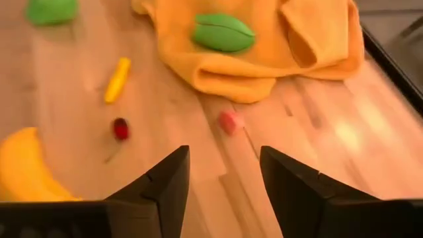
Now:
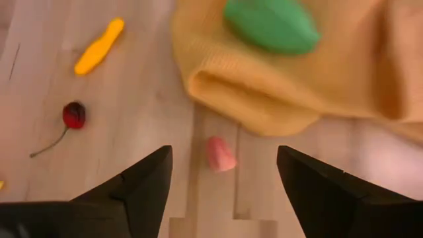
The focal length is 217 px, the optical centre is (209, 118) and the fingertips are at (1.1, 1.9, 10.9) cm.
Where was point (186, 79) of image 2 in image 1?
[190, 81]
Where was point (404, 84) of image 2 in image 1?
[308, 43]
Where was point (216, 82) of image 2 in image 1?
[209, 77]
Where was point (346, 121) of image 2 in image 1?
[289, 80]
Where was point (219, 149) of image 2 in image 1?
[228, 119]
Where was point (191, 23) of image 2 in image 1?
[176, 46]
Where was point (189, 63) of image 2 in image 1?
[188, 70]
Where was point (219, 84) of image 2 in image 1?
[211, 78]
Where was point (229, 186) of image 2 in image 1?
[245, 140]
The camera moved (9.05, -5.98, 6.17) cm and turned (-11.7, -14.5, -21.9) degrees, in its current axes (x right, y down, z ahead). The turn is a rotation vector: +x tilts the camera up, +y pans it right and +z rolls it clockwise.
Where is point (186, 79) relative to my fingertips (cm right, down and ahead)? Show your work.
Same point in image 1: (190, 81)
Lens distortion: small
Corrected for the turn = (190, 81) rotated by (11.7, 14.5, 21.9) degrees = (270, 39)
Disparity in x = 270 - 186 = 84 px
Pixels from centre = 270 - 209 = 61 px
Depth = (focal length · move right - pixels from centre · move ahead) / disparity = (217 · 9.05 - 61 · 6.17) / 84 = (1963.85 - 376.37) / 84 = 1587.48 / 84 = 18.9 cm
Right of the camera = (x - centre x) · depth / focal length = (186 - 209) · 18.9 / 217 = -2.0 cm
Down from the camera = (y - centre y) · depth / focal length = (79 - 118) · 18.9 / 217 = -3.4 cm
Offset = (right, down, depth) - fingertips = (-2.0, -3.4, 18.9) - (1.1, 1.9, 10.9) = (-3.1, -5.3, 8.0) cm
Would the fingertips close on that exact spot? no
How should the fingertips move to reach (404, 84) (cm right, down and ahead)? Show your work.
Same point in image 1: (308, 43)
Lens distortion: small
Corrected for the turn = (308, 43) rotated by (11.7, 14.5, 21.9) degrees = (436, 38)
Disparity in y = 38 - 84 = -46 px
Pixels from centre = 38 - 118 = -80 px
Depth = (focal length · move down - pixels from centre · move ahead) / disparity = (217 · (-5.98) - (-80) · 6.17) / (-46) = (-1297.66 - (-493.6)) / (-46) = -804.06 / (-46) = 17.5 cm
Right of the camera ≈ 16.0 cm
Down from the camera ≈ -2.8 cm
Offset = (right, down, depth) - fingertips = (16.0, -2.8, 17.5) - (1.1, 1.9, 10.9) = (14.9, -4.7, 6.6) cm
Would the fingertips close on that exact spot? no
